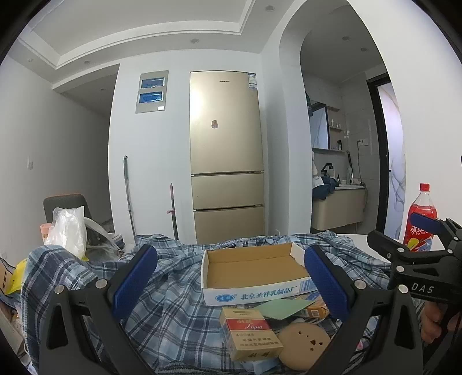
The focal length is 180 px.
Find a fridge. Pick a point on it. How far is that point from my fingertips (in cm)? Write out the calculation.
Where the fingertips would meet: at (230, 240), depth: about 13.1 cm
Fridge: at (227, 153), depth: about 122.2 cm
Ahead = object depth - fingertip depth = 122.2 - 13.1 = 109.1 cm
Right of the fingertips: about -2.7 cm
Down from the fingertips: about -32.6 cm
Distance = sqrt(ahead^2 + right^2 + down^2) = sqrt(109.1^2 + (-2.7)^2 + (-32.6)^2) = 113.9 cm
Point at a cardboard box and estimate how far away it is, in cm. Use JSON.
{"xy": [255, 274], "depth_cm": 37.9}
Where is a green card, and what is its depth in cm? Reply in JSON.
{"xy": [276, 309], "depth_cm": 24.0}
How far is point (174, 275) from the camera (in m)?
0.354
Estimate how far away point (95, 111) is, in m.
2.515
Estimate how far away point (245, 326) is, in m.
0.172
